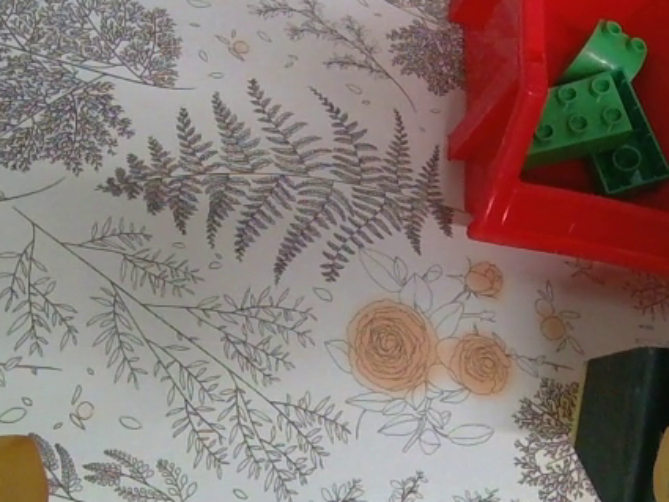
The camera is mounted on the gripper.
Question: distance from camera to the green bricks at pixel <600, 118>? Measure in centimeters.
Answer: 29 centimeters.

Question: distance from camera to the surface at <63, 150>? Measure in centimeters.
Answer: 26 centimeters.

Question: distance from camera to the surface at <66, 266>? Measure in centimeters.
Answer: 24 centimeters.

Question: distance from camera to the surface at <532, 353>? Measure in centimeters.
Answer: 28 centimeters.

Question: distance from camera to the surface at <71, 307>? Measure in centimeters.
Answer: 23 centimeters.

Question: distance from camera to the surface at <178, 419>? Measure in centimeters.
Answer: 23 centimeters.

